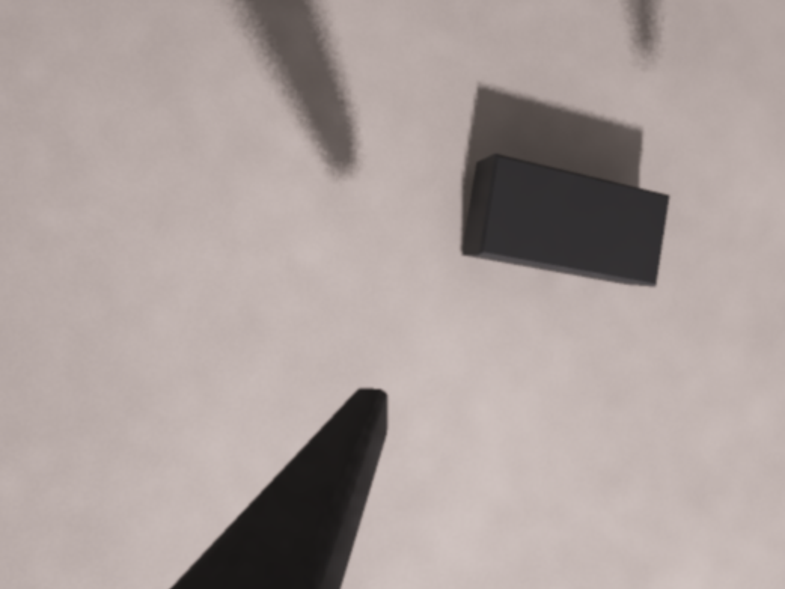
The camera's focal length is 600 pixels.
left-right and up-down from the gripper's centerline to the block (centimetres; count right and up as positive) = -0.1, 3.0
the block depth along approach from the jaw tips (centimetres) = 5.2
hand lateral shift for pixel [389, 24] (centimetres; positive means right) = -4.9
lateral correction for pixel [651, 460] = right
